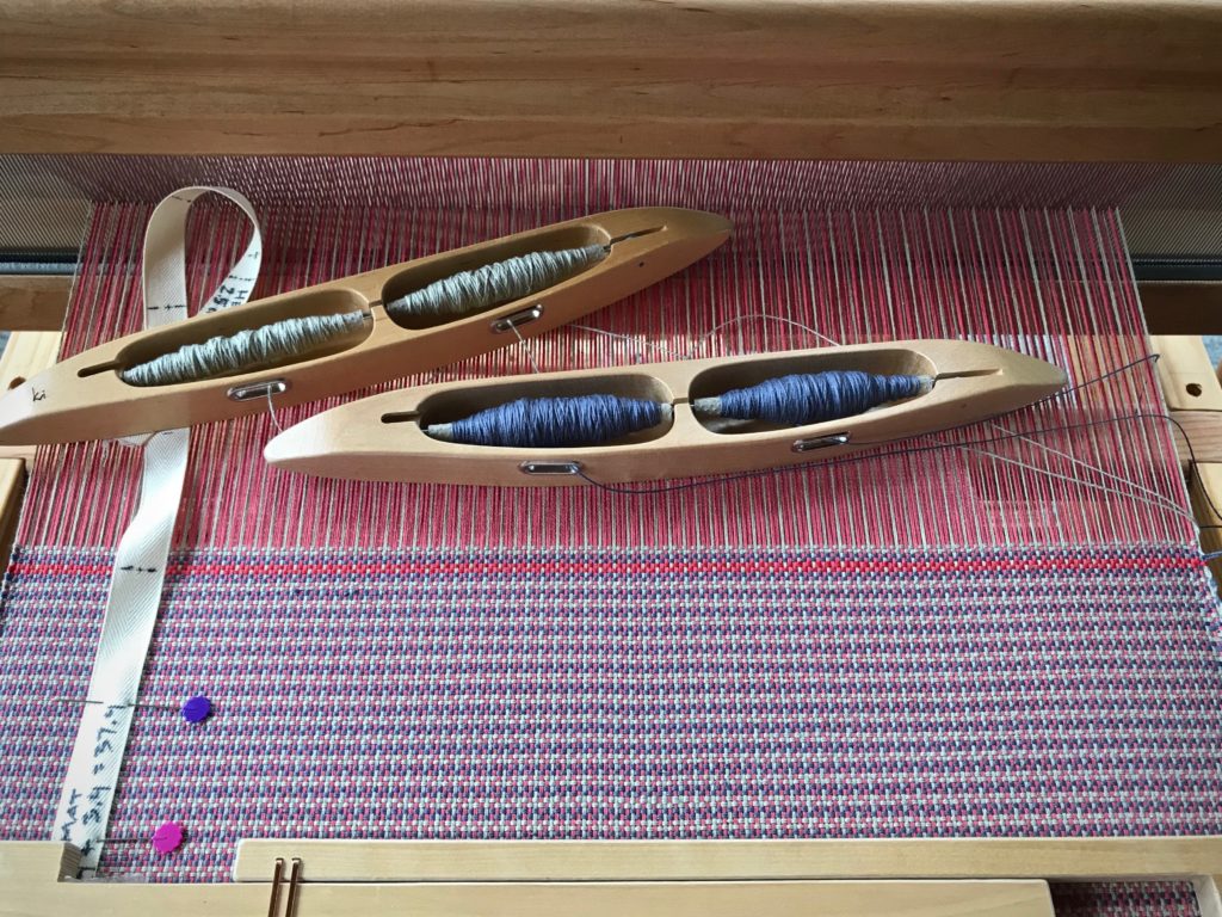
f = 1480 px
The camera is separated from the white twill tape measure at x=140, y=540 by 0.740 m.
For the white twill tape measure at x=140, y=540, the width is 0.022 m.
